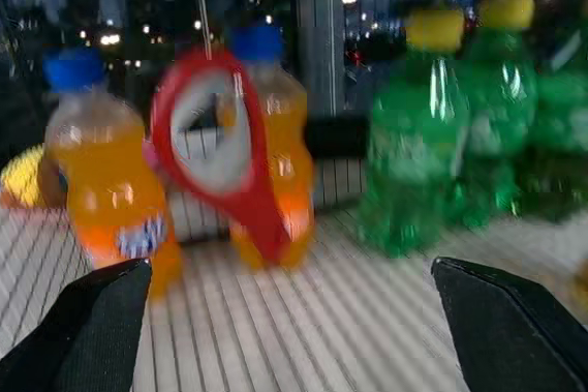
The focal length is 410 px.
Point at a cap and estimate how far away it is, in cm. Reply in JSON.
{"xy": [74, 70], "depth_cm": 22.1}
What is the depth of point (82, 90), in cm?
22.7
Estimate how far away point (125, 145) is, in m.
0.24
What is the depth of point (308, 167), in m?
0.27
